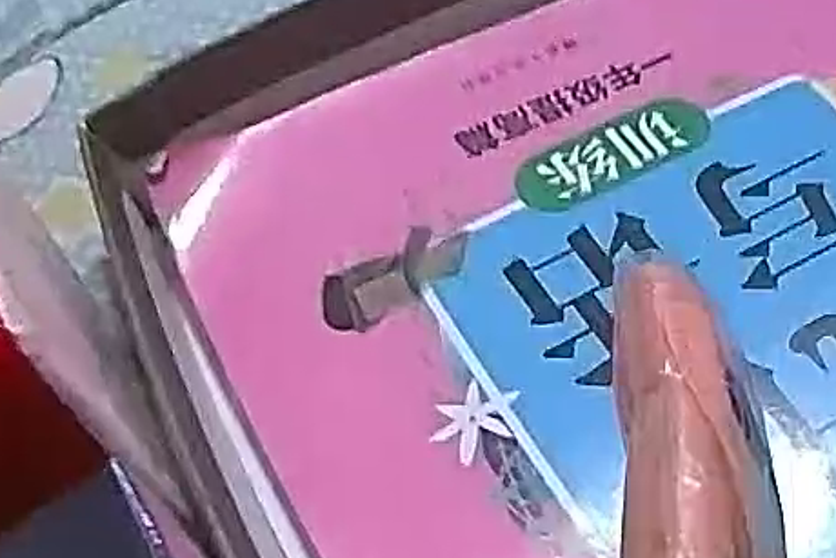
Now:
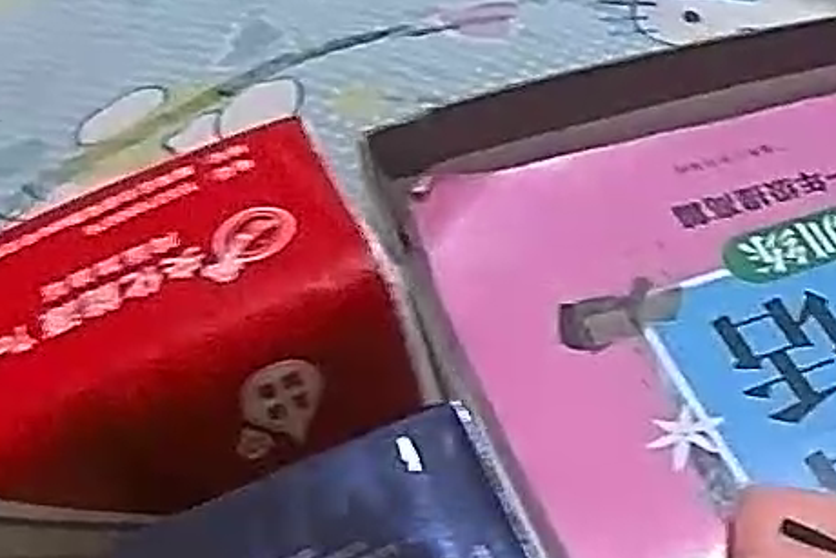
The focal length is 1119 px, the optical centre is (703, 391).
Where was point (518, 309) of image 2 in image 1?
[275, 291]
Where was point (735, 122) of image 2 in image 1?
[530, 18]
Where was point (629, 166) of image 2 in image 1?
[404, 92]
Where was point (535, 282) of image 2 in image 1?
[294, 254]
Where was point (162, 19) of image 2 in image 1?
out of view
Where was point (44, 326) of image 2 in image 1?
out of view
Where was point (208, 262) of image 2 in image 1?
out of view
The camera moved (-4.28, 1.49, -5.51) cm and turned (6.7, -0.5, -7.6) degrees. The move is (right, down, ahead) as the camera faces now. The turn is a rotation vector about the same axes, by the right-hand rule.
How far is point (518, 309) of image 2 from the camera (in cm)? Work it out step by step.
Same point in image 1: (275, 291)
Lens distortion: too large to triangulate
Depth ~ 29.8 cm
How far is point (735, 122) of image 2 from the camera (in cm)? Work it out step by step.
Same point in image 1: (530, 18)
Lens distortion: too large to triangulate
Depth ~ 35.1 cm
